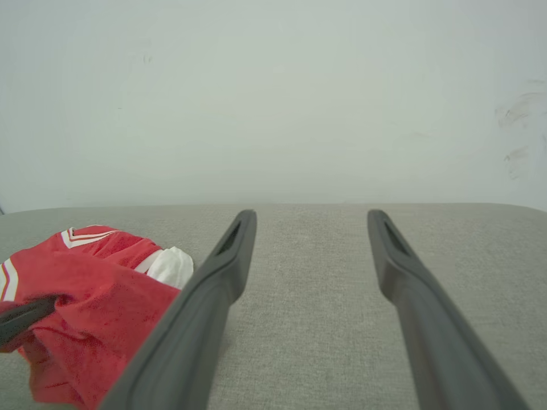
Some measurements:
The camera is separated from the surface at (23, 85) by 27.2 inches.
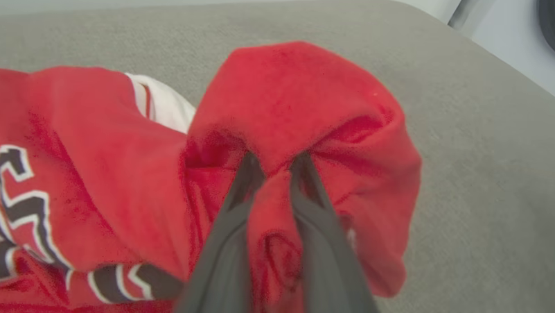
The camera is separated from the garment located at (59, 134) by 6.2 inches.
